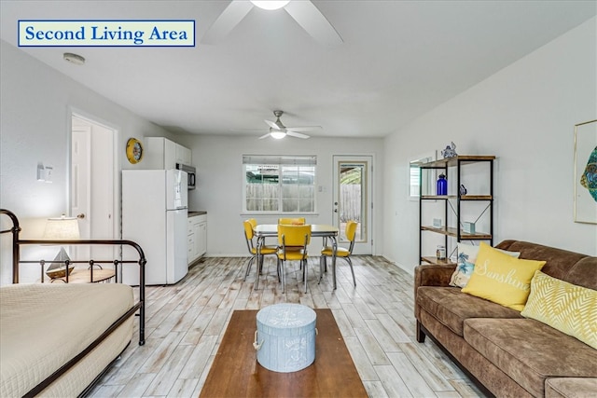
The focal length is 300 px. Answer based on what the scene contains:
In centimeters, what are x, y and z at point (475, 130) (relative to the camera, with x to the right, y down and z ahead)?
(196, -75, 331)

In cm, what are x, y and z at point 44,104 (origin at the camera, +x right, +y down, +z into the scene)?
(-235, -87, 276)

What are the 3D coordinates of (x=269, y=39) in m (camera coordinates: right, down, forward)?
(-0.23, -1.24, 2.33)

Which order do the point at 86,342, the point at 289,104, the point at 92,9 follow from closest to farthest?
the point at 86,342
the point at 92,9
the point at 289,104

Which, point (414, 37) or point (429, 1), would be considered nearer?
point (429, 1)

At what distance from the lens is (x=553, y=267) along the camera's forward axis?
80.0 inches

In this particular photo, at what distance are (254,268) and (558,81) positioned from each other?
4.61 meters

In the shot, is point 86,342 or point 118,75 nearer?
point 86,342

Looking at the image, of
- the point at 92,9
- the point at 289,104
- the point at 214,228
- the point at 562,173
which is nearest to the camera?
the point at 92,9

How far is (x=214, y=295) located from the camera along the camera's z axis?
3742 millimetres

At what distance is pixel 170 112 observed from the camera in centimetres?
439

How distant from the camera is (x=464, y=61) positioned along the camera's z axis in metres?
2.71

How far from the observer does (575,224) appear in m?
2.18

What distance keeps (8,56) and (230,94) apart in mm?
1926

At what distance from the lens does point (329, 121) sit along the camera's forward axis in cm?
488

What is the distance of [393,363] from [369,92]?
2.80 metres

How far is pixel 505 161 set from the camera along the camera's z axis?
2.86 metres

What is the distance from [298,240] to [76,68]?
2.95m

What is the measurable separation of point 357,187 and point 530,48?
4156 mm

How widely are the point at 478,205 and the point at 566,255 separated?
123 centimetres

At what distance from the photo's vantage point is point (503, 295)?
83.1 inches

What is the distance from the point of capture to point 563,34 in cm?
224
